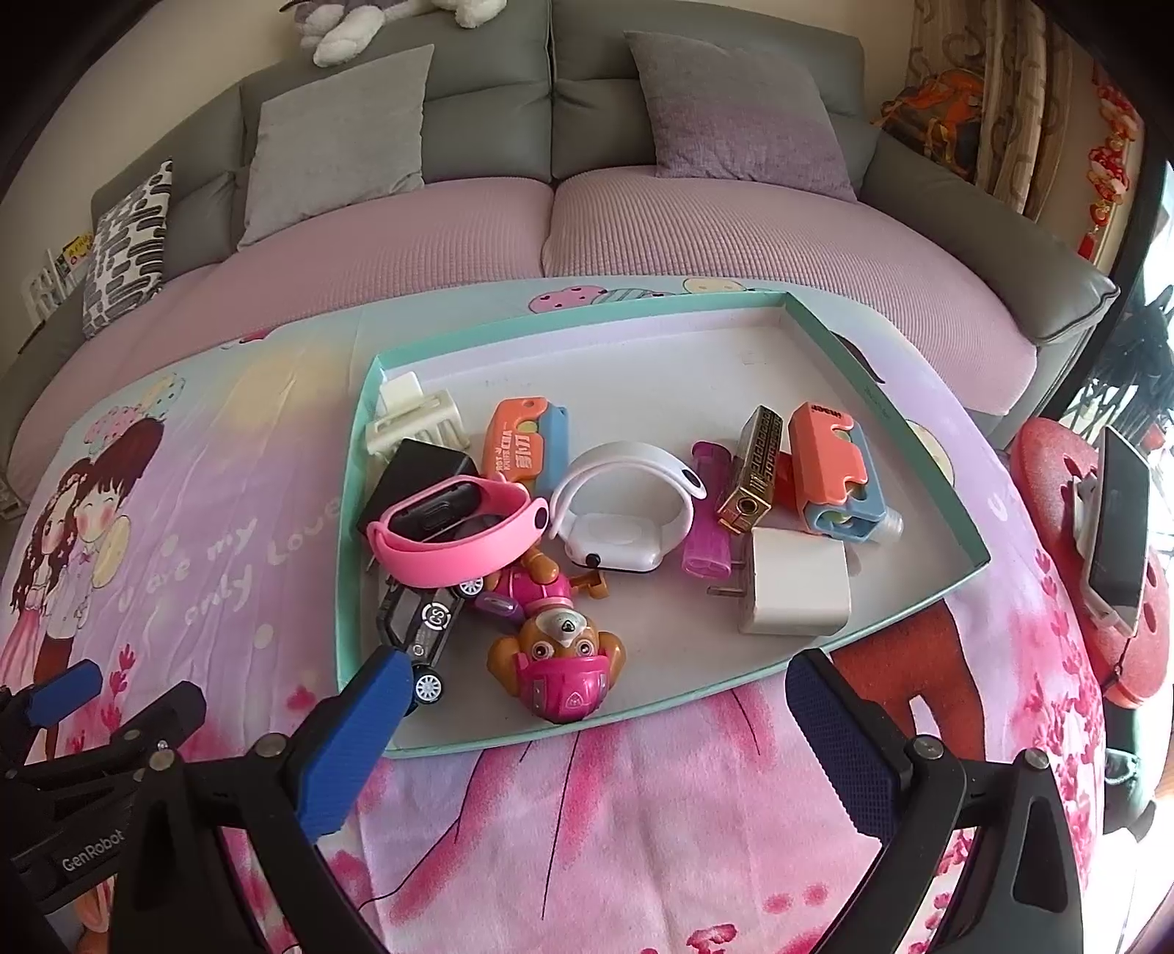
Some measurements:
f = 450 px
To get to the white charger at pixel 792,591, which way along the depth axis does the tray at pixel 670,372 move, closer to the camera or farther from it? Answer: Closer
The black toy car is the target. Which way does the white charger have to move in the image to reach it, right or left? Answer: Left
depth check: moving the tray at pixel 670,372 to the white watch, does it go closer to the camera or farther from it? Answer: Closer
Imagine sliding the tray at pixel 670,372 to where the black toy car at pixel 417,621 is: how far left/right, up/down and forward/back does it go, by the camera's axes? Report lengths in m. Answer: Left: 0.111 m, down: 0.128 m, back: 0.114 m
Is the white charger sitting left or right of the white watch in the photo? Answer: Right
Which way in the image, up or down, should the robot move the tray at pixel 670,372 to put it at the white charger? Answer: Down
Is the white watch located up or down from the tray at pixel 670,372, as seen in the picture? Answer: Down
